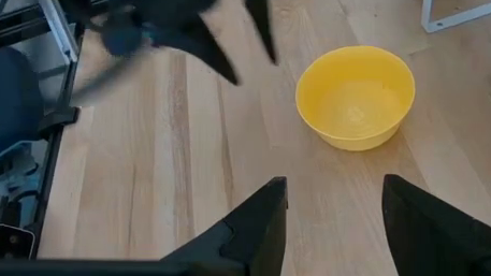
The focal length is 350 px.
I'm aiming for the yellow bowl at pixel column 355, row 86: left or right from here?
Right, judging by the image.
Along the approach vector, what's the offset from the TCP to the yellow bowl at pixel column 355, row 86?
Approximately 11.7 inches.
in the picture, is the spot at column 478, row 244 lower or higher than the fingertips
In the picture, the spot at column 478, row 244 appears lower than the fingertips.
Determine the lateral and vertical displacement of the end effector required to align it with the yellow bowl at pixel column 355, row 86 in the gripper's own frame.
Go 2.1 inches right and 1.5 inches down.
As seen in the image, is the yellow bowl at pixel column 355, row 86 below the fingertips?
No.
